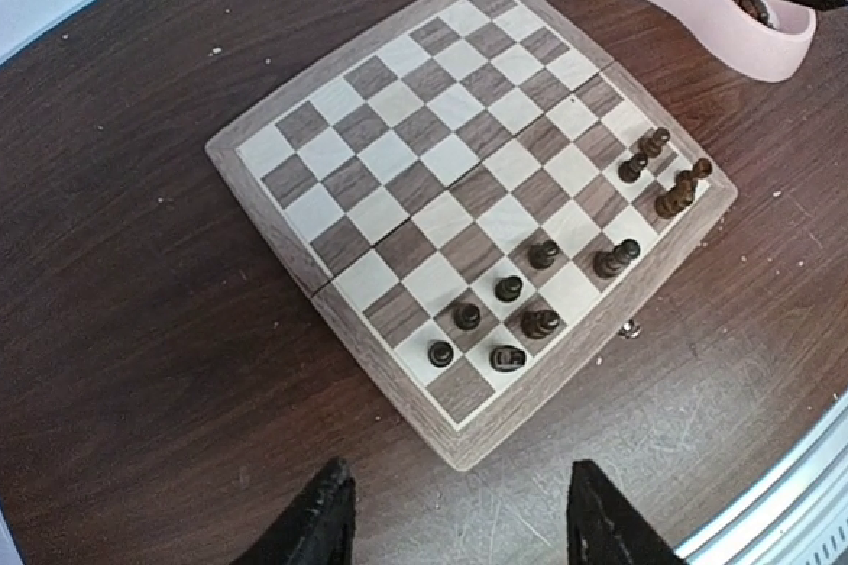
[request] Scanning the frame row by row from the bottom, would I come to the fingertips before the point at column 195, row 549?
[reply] no
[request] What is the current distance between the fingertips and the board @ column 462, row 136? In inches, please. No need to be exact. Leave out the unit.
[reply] 10
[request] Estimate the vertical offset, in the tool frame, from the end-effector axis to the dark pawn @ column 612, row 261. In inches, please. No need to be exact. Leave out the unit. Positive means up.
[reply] -2
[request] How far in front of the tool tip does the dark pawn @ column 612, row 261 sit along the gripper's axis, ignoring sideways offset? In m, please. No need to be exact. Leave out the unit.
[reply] 0.19
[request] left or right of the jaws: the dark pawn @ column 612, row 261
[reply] right
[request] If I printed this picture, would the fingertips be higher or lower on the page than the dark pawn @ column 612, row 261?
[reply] lower
